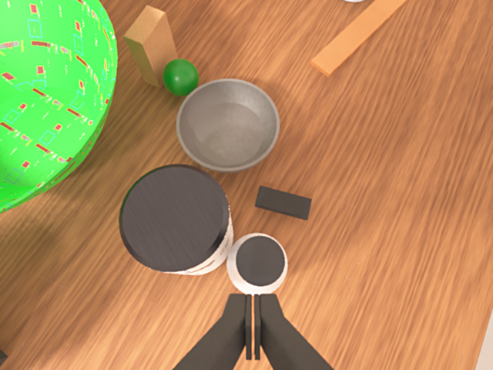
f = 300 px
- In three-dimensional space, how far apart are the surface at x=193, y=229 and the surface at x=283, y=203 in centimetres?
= 13.1
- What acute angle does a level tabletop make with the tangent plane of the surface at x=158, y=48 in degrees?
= 90
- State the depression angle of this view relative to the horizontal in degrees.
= 73
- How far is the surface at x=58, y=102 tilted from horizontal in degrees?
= 0
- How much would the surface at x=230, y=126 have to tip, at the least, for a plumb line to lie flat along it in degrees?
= 90
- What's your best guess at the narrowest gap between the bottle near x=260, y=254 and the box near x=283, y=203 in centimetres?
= 3.8
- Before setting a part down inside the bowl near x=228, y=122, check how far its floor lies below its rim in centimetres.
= 2.3
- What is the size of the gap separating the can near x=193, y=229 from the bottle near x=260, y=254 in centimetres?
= 0.5
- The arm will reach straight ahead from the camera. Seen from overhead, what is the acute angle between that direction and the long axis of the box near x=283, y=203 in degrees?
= 78
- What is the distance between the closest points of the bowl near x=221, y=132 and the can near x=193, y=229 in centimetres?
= 2.6
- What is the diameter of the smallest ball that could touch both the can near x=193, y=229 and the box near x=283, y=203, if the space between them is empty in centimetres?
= 2.9
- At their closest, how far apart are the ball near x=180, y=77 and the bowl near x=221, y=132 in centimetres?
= 0.9
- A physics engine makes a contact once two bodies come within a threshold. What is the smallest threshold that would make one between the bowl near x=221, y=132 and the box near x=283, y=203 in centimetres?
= 2.1
